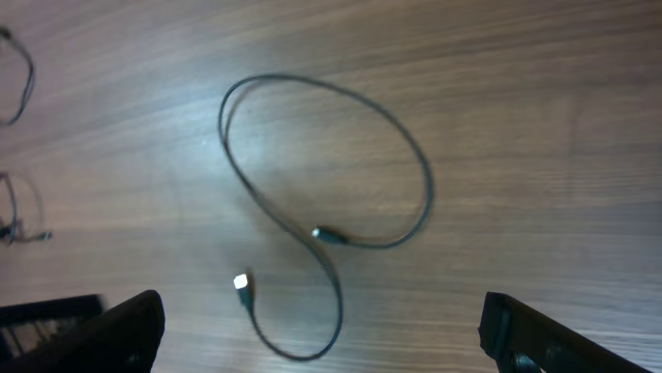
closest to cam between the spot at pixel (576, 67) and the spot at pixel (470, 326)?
The spot at pixel (576, 67).
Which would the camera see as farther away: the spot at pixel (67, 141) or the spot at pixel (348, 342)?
The spot at pixel (67, 141).
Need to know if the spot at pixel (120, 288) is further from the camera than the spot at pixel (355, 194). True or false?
True.
